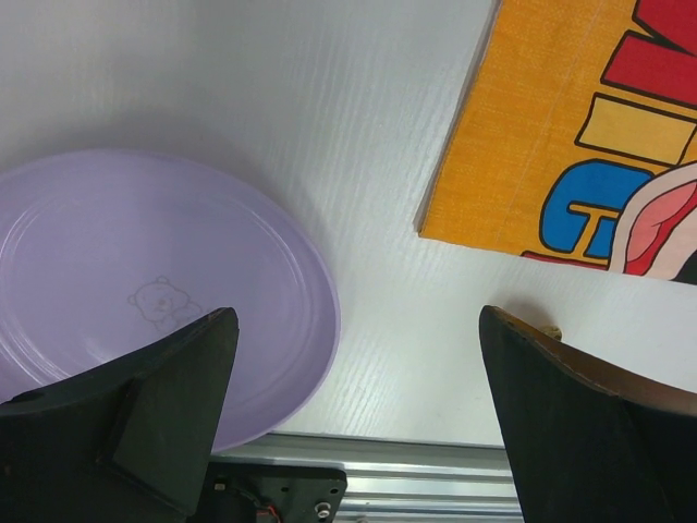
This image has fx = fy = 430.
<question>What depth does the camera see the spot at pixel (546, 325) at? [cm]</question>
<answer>29.9</answer>
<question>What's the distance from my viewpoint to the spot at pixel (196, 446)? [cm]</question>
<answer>11.3</answer>
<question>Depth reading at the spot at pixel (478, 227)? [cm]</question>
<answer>24.8</answer>
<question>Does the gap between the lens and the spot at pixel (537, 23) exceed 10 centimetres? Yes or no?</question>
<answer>yes</answer>
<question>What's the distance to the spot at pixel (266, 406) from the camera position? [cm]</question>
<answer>28.2</answer>
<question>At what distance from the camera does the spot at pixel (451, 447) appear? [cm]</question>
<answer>35.5</answer>
